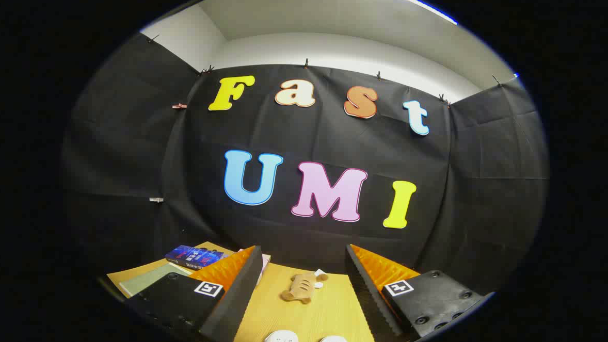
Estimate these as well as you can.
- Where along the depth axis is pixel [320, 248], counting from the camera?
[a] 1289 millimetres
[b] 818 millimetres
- b
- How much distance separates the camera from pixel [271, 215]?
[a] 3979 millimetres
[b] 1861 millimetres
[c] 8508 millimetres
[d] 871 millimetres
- d
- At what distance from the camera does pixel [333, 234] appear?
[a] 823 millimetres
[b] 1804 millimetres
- a
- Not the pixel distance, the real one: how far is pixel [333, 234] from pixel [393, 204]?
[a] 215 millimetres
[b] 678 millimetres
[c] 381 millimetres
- c
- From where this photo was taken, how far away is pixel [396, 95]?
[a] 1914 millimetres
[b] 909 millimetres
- b
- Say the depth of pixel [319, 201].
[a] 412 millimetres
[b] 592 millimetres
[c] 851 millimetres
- c
